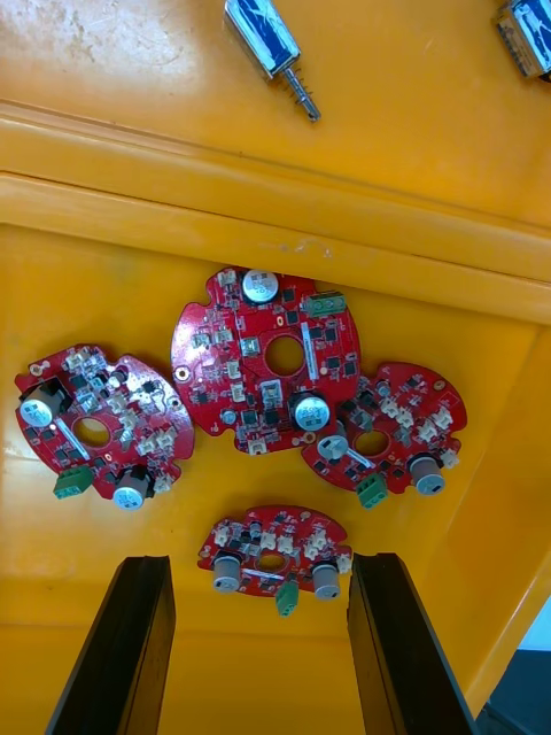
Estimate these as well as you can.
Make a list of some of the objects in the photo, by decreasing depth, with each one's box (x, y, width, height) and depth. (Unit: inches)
red circuit board: [197, 505, 155, 92]; 10.7 in
red circuit board: [302, 363, 165, 131]; 9.6 in
red circuit board: [15, 345, 179, 155]; 9.0 in
red circuit board: [171, 268, 189, 187]; 8.5 in

